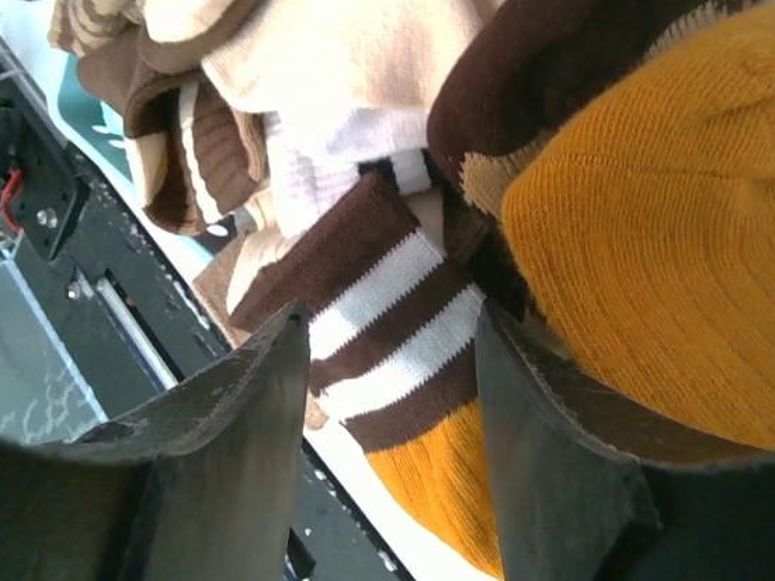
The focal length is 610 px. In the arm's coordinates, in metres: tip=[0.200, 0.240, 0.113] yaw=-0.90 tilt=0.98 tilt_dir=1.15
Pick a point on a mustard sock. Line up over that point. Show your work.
Mustard sock: pixel (727, 215)
Spot straight below the gripper: (403, 310)
Gap right in the picture ~ 0.073 m
Gap up in the picture ~ 0.025 m
Picture right, in the arm's axes = (cos(yaw), sin(yaw)) = (cos(-0.90), sin(-0.90)) = (0.622, -0.783)
Picture up, in the arm's axes = (-sin(yaw), cos(yaw)) = (0.783, 0.622)
Move = gap right * picture right + gap up * picture up = 0.073 * (0.622, -0.783) + 0.025 * (0.783, 0.622) = (0.065, -0.042) m
New position = tip + move = (0.200, 0.240) + (0.065, -0.042) = (0.265, 0.198) m
Length of the move = sqrt(0.065**2 + (-0.042)**2) = 0.077 m
Lined up before moving (within 0.02 m)? 0.077 >= 0.02, so no
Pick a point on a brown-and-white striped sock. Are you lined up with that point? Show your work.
Brown-and-white striped sock: pixel (360, 258)
Spot straight below the gripper: (403, 310)
Gap right in the picture ~ -0.011 m
Gap up in the picture ~ 0.013 m
Picture right, in the arm's axes = (cos(yaw), sin(yaw)) = (cos(-0.90), sin(-0.90)) = (0.622, -0.783)
Picture up, in the arm's axes = (-sin(yaw), cos(yaw)) = (0.783, 0.622)
Move = gap right * picture right + gap up * picture up = -0.011 * (0.622, -0.783) + 0.013 * (0.783, 0.622) = (0.003, 0.017) m
New position = tip + move = (0.200, 0.240) + (0.003, 0.017) = (0.203, 0.257) m
Length of the move = sqrt(0.003**2 + 0.017**2) = 0.017 m
Lined up (within 0.02 m)? 0.017 < 0.02, so yes
